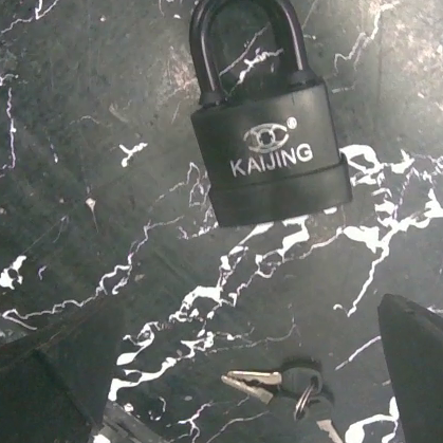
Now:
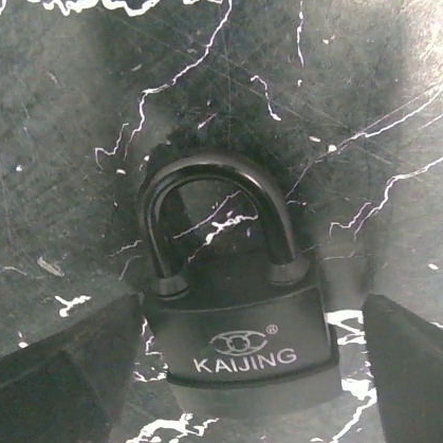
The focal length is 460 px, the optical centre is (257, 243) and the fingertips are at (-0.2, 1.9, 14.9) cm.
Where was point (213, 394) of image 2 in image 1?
[246, 197]
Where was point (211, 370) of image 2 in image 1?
[245, 171]
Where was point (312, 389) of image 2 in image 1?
[325, 187]
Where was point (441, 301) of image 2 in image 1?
[431, 130]
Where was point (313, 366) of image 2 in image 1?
[326, 167]
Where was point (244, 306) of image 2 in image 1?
[269, 99]
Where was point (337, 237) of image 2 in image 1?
[341, 68]
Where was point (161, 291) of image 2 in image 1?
[206, 102]
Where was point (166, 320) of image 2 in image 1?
[208, 122]
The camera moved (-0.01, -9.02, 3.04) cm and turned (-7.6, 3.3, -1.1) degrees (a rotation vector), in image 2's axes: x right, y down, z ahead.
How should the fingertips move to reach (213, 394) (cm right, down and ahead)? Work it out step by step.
Same point in image 1: (246, 197)
Lens distortion: small
Without the rotation = (246, 197) rotated by (7.6, -3.3, 1.1) degrees = (220, 133)
Shift in y = 133 - 394 = -261 px
Pixels from centre = 133 - 243 = -110 px
Depth = (focal length * move down - pixels from centre * move ahead) / shift = (460 * (-9.02) - (-110) * 3.04) / (-261) = (-4149.2 - (-334.4)) / (-261) = -3814.8 / (-261) = 14.6 cm
Right of the camera = (x - centre x) * depth / focal length = (213 - 257) * 14.6 / 460 = -1.4 cm
Down from the camera = (y - centre y) * depth / focal length = (394 - 243) * 14.6 / 460 = 4.8 cm
From the fingertips = (right, down, depth) - fingertips = (-1.4, 4.8, 14.6) - (-0.2, 1.9, 14.9) = (-1.2, 2.9, -0.3) cm
Would closing now pinch that exact spot? maybe
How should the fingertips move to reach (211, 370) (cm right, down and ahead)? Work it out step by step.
Same point in image 1: (245, 171)
Lens distortion: small
Without the rotation = (245, 171) rotated by (7.6, -3.3, 1.1) degrees = (220, 106)
Shift in y = 106 - 370 = -264 px
Pixels from centre = 106 - 243 = -137 px
Depth = (focal length * move down - pixels from centre * move ahead) / shift = (460 * (-9.02) - (-137) * 3.04) / (-264) = (-4149.2 - (-416.48)) / (-264) = -3732.72 / (-264) = 14.1 cm
Right of the camera = (x - centre x) * depth / focal length = (211 - 257) * 14.1 / 460 = -1.4 cm
Down from the camera = (y - centre y) * depth / focal length = (370 - 243) * 14.1 / 460 = 3.9 cm
From the fingertips = (right, down, depth) - fingertips = (-1.4, 3.9, 14.1) - (-0.2, 1.9, 14.9) = (-1.2, 2.0, -0.8) cm
Would closing now pinch that exact spot? yes
